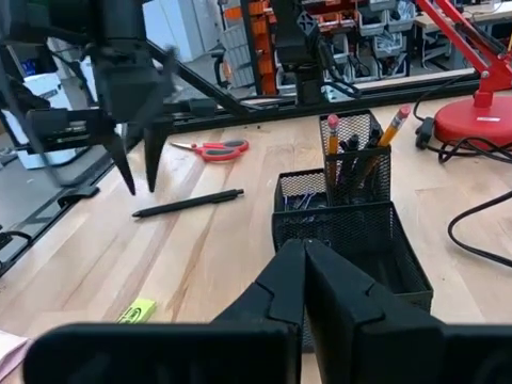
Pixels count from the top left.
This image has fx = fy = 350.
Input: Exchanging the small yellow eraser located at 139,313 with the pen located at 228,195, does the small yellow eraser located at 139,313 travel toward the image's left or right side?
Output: right
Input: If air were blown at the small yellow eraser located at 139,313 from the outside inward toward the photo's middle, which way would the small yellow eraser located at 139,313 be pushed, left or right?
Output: right
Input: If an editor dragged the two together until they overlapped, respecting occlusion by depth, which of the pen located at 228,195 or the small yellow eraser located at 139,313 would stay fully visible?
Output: the small yellow eraser
